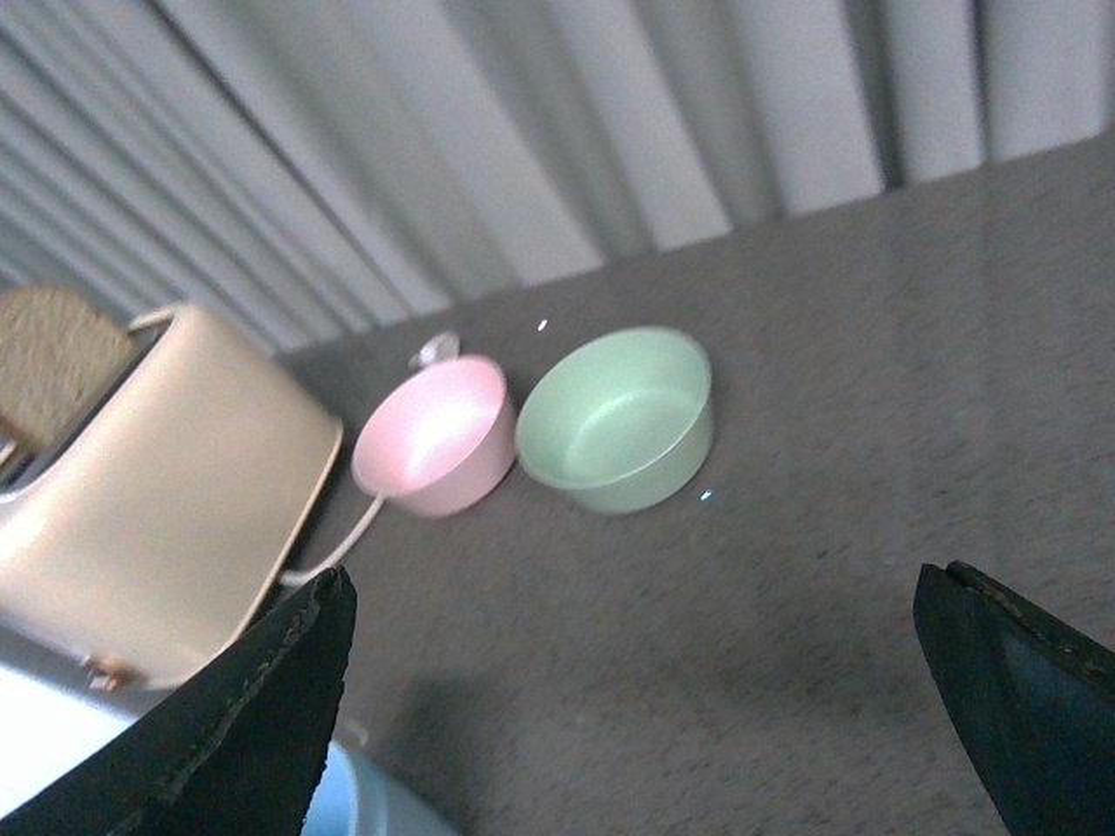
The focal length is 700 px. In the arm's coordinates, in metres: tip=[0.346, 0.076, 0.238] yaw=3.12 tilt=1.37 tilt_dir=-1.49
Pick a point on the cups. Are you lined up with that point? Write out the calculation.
Cups: at (375, 805)
Where the gripper would land if lowered vertically: below the picture
Error right in the picture ≈ -0.145 m
Error up in the picture ≈ 0.028 m
Picture right, in the arm's axes = (cos(yaw), sin(yaw)) = (cos(3.12), sin(3.12)) = (-1.000, 0.022)
Picture up, in the arm's axes = (-sin(yaw), cos(yaw)) = (-0.022, -1.000)
Move = error right × picture right + error up × picture up = -0.145 × (-1.000, 0.022) + 0.028 × (-0.022, -1.000) = (0.144, -0.031) m
Target = tip + move = (0.346, 0.076) + (0.144, -0.031) = (0.490, 0.045) m
Length of the move = √(0.144² + (-0.031)²) = 0.147 m
Lined up (within 0.02 m)? 0.147 ≥ 0.02, so no
